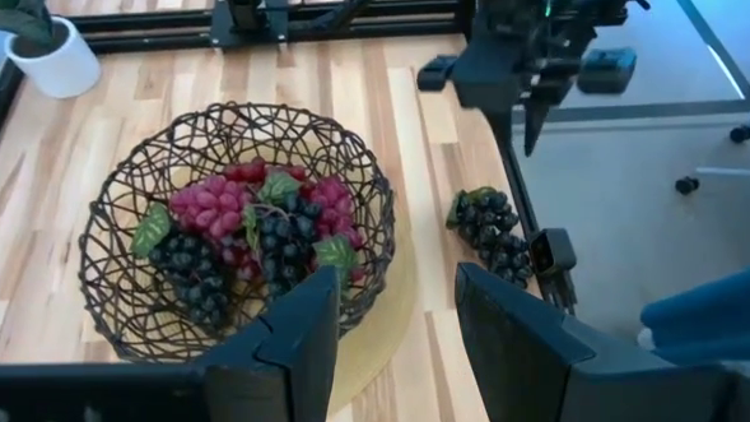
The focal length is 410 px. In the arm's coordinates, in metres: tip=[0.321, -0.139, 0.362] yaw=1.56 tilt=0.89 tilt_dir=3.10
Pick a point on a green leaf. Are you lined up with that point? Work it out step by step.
Green leaf: at (155, 225)
Spot straight below the gripper: (360, 412)
Offset right in the image ≈ -0.221 m
Offset up in the image ≈ 0.174 m
Image right, in the arm's axes = (cos(yaw), sin(yaw)) = (cos(1.56), sin(1.56)) = (0.011, 1.000)
Image up, in the arm's axes = (-sin(yaw), cos(yaw)) = (-1.000, 0.011)
Move = offset right · image right + offset up · image up = -0.221 · (0.011, 1.000) + 0.174 · (-1.000, 0.011) = (-0.176, -0.219) m
Target = tip + move = (0.321, -0.139) + (-0.176, -0.219) = (0.145, -0.358) m
Distance to move = √((-0.176)² + (-0.219)²) = 0.281 m
Lined up (within 0.02 m)? 0.281 ≥ 0.02, so no
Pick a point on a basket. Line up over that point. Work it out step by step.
Basket: at (218, 137)
Spot straight below the gripper: (360, 412)
Offset right in the image ≈ -0.174 m
Offset up in the image ≈ 0.295 m
Image right, in the arm's axes = (cos(yaw), sin(yaw)) = (cos(1.56), sin(1.56)) = (0.011, 1.000)
Image up, in the arm's axes = (-sin(yaw), cos(yaw)) = (-1.000, 0.011)
Move = offset right · image right + offset up · image up = -0.174 · (0.011, 1.000) + 0.295 · (-1.000, 0.011) = (-0.297, -0.171) m
Target = tip + move = (0.321, -0.139) + (-0.297, -0.171) = (0.024, -0.310) m
Distance to move = √((-0.297)² + (-0.171)²) = 0.343 m
Lined up before moving (within 0.02 m)? 0.343 ≥ 0.02, so no
